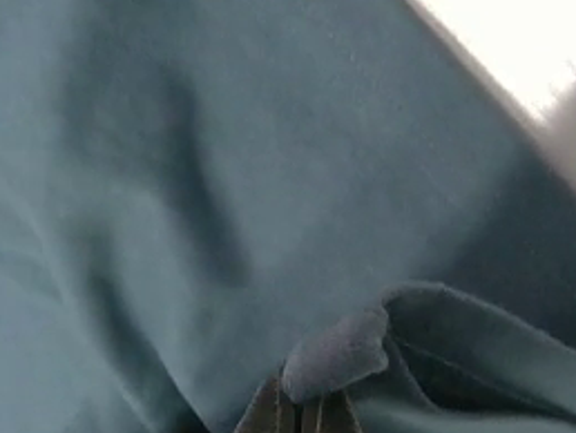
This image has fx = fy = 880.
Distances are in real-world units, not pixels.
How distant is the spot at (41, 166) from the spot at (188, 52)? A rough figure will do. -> Around 0.05 m, point to point.
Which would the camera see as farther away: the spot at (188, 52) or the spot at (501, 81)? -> The spot at (188, 52), it's more distant.
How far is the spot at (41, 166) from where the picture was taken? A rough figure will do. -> Roughly 0.21 m from the viewpoint.
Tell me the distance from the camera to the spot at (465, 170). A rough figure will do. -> Looks like 0.17 m.
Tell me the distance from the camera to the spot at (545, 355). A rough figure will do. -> Approximately 0.17 m.
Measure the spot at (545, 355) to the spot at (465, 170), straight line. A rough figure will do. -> Somewhere around 0.04 m.
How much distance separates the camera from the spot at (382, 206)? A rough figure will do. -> Close to 0.19 m.
